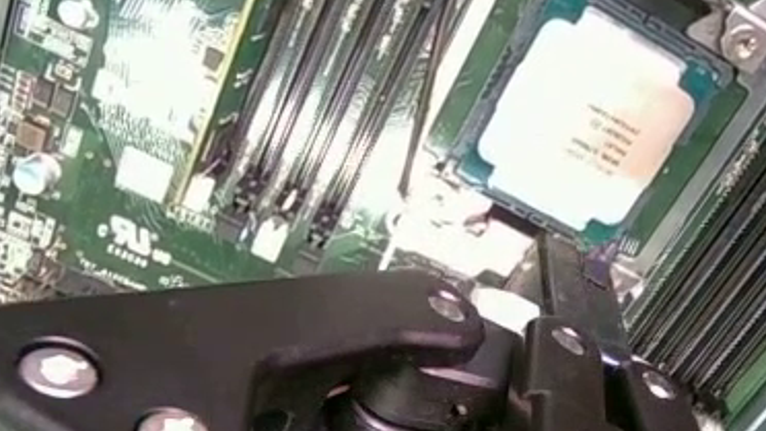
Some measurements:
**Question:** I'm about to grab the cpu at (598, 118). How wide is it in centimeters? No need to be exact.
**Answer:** 4cm

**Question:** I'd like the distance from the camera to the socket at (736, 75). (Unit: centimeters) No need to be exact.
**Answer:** 20cm

